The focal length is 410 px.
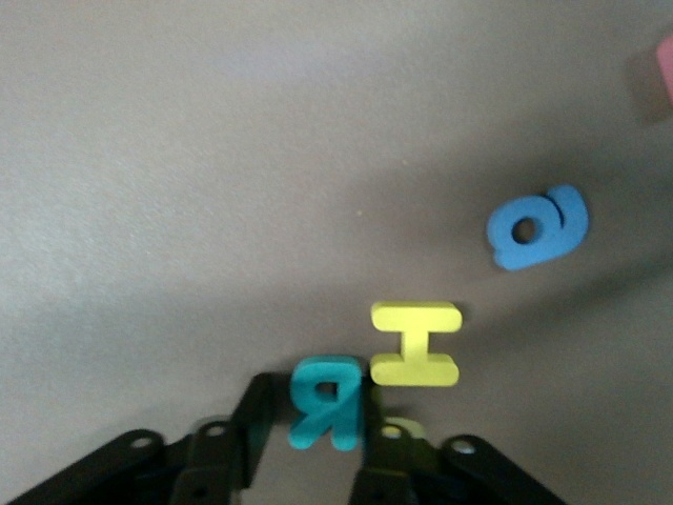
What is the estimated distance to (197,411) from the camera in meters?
0.156

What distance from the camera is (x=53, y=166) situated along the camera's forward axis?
0.146m

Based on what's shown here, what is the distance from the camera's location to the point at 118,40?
0.460ft

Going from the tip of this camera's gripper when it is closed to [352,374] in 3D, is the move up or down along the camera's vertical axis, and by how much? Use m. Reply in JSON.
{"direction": "up", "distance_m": 0.021}

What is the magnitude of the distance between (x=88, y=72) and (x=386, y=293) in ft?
0.430

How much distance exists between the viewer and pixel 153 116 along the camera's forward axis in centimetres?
14.3

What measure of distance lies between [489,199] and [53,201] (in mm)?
158

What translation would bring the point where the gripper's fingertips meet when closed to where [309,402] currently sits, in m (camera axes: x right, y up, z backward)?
(0.000, 0.010, 0.019)

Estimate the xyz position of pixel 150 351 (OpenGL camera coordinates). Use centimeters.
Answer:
(-7.1, -3.6, -15.3)

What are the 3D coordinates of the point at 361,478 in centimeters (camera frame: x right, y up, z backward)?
(0.5, -5.1, -9.3)

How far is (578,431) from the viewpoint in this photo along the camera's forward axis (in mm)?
155

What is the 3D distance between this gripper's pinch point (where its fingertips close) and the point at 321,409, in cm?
2.1

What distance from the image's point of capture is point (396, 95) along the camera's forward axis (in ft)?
0.464

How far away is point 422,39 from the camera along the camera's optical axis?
0.456 feet

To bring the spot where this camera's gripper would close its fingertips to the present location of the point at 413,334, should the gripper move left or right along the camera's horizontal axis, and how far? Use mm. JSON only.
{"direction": "right", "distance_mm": 36}

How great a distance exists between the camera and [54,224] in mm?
148

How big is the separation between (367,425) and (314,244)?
6.3cm

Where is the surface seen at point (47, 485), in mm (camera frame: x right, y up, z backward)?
(-71, -55, -98)

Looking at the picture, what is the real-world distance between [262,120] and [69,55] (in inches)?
2.78

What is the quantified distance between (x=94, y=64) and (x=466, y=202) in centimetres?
14.0

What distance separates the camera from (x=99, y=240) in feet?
0.487

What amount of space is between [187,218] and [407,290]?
8.4 centimetres
